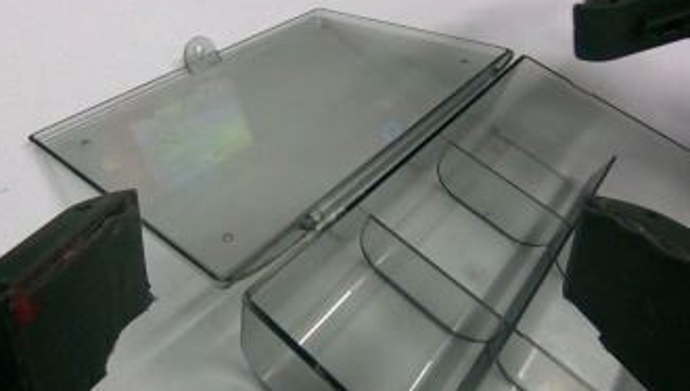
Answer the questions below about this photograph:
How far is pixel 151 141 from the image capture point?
196 millimetres

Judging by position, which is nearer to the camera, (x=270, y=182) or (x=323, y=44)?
(x=270, y=182)

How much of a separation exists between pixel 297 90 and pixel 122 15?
0.365 feet

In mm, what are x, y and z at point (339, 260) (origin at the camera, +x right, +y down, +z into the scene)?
(-2, 25, 176)

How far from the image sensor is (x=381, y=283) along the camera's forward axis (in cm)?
17.6

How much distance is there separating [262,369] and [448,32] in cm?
25.8

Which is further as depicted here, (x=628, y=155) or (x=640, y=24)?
(x=628, y=155)

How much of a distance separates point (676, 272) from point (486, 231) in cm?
13.6

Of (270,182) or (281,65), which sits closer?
(270,182)

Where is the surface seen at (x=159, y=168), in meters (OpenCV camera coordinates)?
(-0.079, -0.012, 0.188)

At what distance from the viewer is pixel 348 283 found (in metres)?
0.172

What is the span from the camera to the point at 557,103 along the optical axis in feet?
0.727

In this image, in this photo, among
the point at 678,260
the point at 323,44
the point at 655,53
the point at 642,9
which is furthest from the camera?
the point at 655,53

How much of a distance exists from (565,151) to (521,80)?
0.042m

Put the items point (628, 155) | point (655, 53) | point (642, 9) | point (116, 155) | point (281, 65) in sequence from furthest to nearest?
point (655, 53) > point (281, 65) > point (628, 155) > point (116, 155) > point (642, 9)

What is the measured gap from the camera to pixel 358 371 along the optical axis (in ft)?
0.505

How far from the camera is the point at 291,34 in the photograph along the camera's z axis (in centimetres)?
27.1

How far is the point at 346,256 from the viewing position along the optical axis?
0.178m

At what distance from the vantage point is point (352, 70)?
0.855ft

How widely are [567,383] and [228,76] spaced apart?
0.203 m

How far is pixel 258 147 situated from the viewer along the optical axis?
0.208 meters

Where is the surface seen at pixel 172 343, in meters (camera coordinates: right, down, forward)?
(-0.057, 0.049, 0.145)

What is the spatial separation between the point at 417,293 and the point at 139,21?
20.9cm
